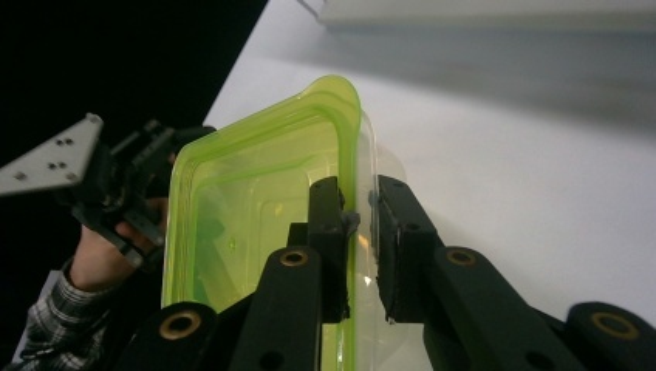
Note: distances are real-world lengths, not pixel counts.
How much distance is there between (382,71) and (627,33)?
138mm

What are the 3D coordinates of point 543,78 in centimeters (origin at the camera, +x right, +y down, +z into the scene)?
(10.4, -5.1, 16.0)

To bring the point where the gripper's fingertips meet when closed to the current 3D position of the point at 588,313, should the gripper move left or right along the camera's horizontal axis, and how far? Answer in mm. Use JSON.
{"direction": "right", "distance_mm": 36}

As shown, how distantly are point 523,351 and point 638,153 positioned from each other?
0.408 feet

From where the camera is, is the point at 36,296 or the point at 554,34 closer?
the point at 554,34

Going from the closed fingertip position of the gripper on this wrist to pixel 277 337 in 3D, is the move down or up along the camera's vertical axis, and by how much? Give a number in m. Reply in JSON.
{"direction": "down", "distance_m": 0.017}

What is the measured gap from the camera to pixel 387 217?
0.086 meters

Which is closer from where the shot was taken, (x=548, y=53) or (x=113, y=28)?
(x=548, y=53)

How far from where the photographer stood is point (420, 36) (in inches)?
9.09

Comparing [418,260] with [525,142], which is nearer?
[418,260]

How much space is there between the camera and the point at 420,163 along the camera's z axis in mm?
196

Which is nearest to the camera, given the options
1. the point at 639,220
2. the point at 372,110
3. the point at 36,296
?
the point at 639,220

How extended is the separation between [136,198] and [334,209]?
269 mm

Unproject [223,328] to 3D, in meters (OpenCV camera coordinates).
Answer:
(-0.019, 0.026, 0.060)

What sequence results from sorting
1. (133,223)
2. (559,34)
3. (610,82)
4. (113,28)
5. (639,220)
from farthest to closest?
(113,28) → (133,223) → (559,34) → (610,82) → (639,220)

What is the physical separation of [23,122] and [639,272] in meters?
1.251

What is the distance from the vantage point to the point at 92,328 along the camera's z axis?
36.5cm

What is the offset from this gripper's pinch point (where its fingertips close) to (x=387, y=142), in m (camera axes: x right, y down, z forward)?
(0.030, -0.034, 0.108)

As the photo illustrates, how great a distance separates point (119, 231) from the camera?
0.917 ft

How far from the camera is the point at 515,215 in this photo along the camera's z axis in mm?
149

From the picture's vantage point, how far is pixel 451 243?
167mm

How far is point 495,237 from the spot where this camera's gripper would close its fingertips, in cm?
8.1

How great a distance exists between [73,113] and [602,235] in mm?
1197

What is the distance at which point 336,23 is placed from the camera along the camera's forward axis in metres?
0.302

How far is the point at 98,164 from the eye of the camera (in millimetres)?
269

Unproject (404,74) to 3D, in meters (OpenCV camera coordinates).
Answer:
(0.053, -0.075, 0.230)

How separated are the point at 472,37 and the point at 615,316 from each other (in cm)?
18.2
